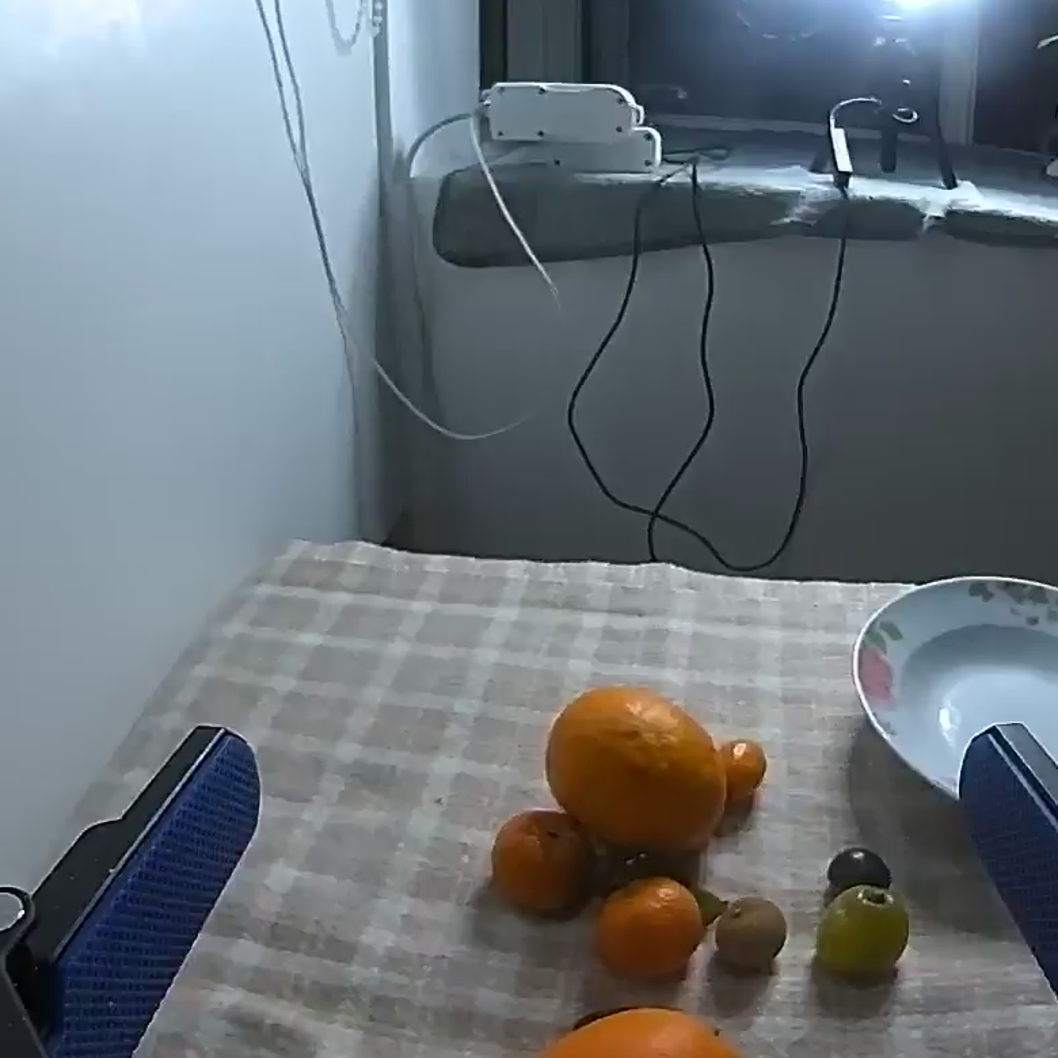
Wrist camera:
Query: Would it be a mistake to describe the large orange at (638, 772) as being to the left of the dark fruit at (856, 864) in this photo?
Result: No.
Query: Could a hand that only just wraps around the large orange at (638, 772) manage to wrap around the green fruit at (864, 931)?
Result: Yes.
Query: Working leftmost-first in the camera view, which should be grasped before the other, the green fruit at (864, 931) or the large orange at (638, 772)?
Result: The large orange.
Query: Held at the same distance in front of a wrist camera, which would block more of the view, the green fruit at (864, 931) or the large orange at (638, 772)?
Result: The large orange.
